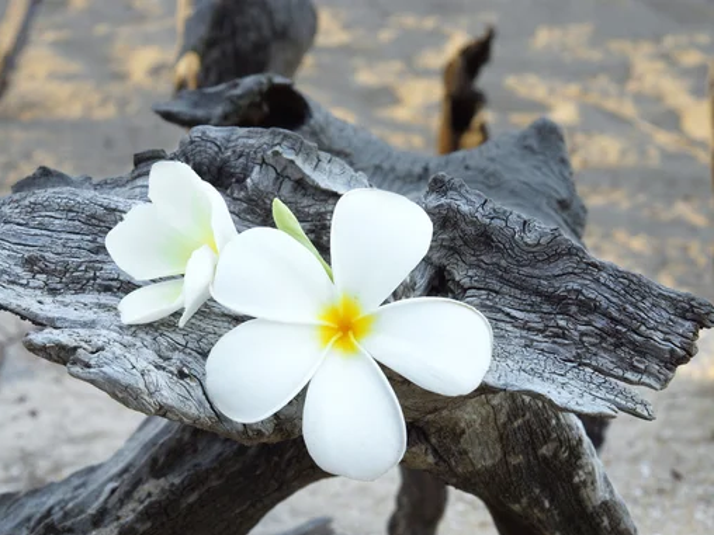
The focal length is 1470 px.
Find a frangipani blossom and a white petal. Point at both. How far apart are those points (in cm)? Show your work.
Frangipani blossom: pixel (342, 332), depth ≈ 39.9 cm
White petal: pixel (353, 417), depth ≈ 38.6 cm
Offset in the image plane ≈ 2.2 cm
Depth offset = 39.9 - 38.6 = 1.3 cm
Total distance = sqrt(offset in the image plane^2 + depth offset^2) = sqrt(2.2^2 + 1.3^2) = 2.6 cm
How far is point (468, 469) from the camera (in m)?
0.500
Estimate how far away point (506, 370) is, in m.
0.422
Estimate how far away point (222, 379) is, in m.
0.393
